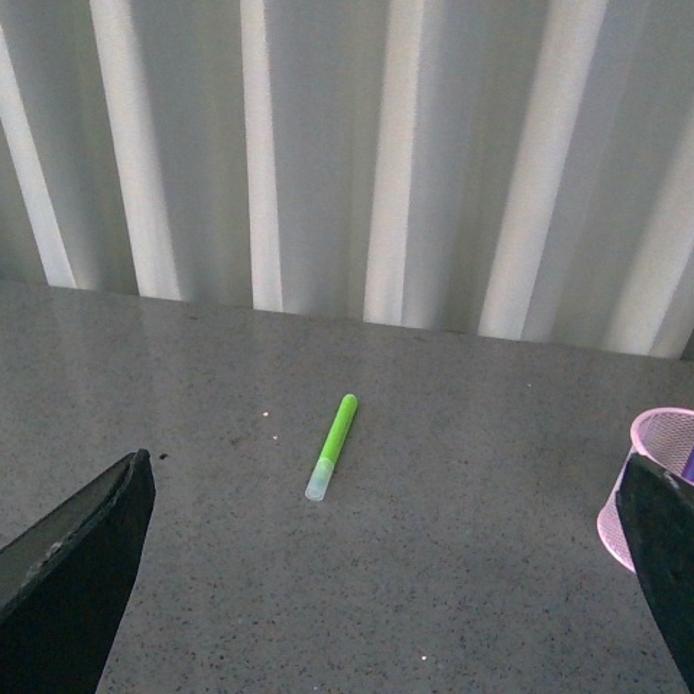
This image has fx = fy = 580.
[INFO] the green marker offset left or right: Left 7 mm
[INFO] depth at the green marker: 497 mm
